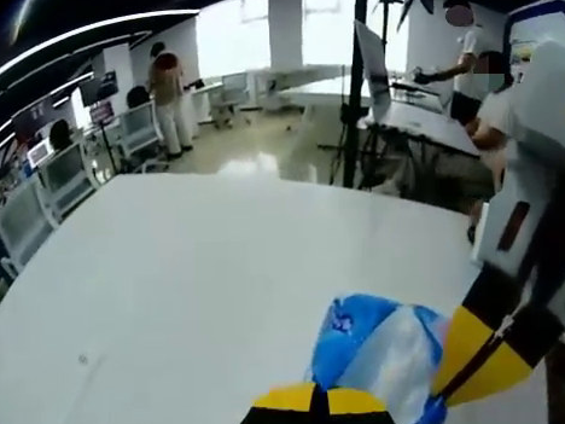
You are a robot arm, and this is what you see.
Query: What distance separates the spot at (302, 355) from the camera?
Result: The depth is 0.232 meters.
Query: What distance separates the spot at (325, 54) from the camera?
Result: The depth is 3.612 meters.
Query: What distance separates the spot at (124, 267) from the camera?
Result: The depth is 0.386 meters.
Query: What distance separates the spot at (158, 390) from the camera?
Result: The depth is 0.208 meters.
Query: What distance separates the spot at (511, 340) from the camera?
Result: The depth is 0.064 meters.
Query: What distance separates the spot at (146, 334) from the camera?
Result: The depth is 0.273 meters.
